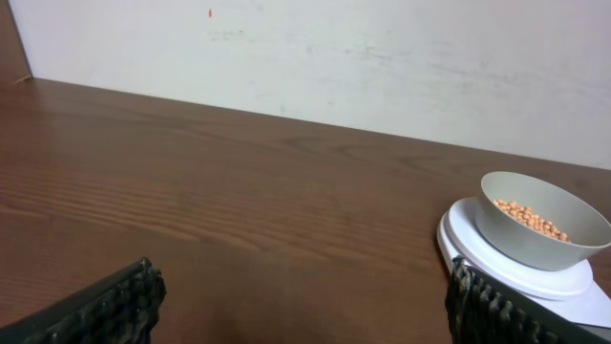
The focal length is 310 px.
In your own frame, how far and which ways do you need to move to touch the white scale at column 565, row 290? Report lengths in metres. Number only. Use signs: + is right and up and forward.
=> [0.239, -0.152, 0.137]
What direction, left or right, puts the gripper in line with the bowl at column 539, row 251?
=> right
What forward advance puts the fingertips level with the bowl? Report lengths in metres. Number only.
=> 0.144
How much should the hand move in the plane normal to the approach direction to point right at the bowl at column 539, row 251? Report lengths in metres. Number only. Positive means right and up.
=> [0.207, -0.112]
